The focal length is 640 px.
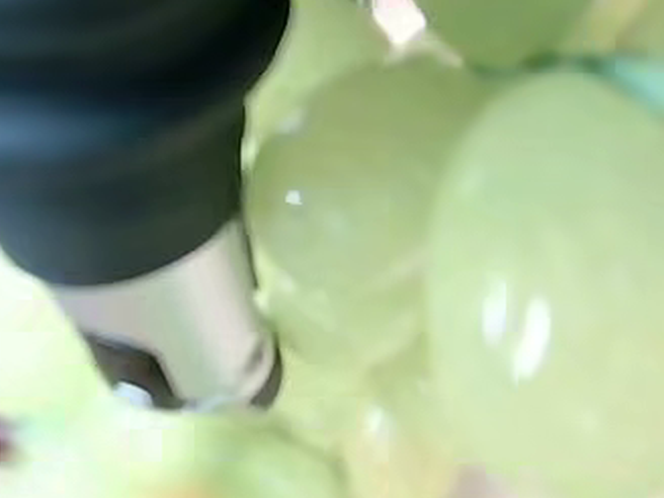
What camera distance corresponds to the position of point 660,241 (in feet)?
0.240

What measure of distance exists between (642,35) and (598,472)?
2.30 inches

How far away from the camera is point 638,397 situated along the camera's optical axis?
0.071 m

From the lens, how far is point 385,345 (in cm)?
11.5

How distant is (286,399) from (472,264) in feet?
0.278

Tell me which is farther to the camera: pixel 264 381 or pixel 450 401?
pixel 264 381

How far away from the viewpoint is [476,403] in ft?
0.249

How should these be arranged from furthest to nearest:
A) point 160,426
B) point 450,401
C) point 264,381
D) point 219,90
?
point 160,426 → point 264,381 → point 450,401 → point 219,90

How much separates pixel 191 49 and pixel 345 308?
0.060 metres

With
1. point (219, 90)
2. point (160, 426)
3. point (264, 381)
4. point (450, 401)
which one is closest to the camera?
point (219, 90)

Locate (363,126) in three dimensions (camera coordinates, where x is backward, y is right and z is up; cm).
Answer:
(-9.7, 0.5, 1.9)

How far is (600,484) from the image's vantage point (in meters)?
0.074

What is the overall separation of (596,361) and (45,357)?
0.409 ft

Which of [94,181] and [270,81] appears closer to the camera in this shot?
[94,181]

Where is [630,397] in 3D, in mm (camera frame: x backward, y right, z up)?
(-71, 33, -16)

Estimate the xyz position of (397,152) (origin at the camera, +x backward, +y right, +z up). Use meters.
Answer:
(-0.096, 0.010, 0.015)

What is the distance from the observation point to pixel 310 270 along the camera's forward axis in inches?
4.01

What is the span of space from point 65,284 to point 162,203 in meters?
0.017

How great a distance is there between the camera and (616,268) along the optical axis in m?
0.072

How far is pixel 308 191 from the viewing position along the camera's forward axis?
0.097 m

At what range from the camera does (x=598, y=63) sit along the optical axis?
89mm
